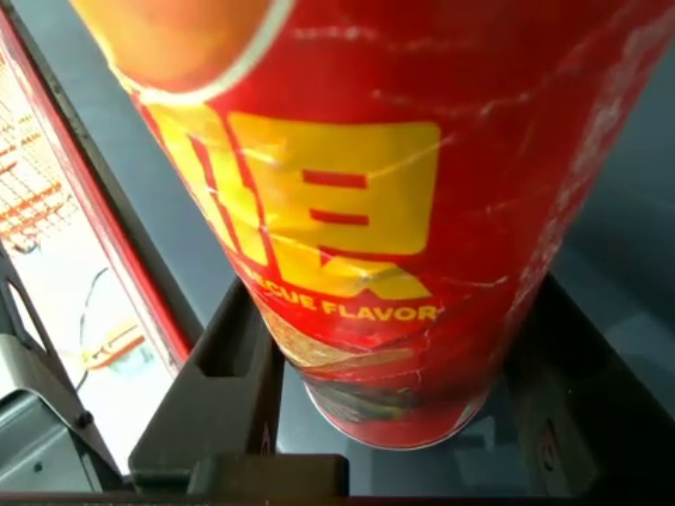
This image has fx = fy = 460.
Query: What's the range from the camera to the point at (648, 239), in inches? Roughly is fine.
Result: about 7 in
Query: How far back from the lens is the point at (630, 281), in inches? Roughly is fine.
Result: about 7 in
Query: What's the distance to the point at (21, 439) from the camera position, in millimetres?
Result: about 307 mm
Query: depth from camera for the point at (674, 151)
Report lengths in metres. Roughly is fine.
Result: about 0.21 m
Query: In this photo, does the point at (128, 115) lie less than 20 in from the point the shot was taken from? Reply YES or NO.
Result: YES
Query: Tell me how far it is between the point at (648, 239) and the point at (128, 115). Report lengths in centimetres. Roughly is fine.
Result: about 28 cm
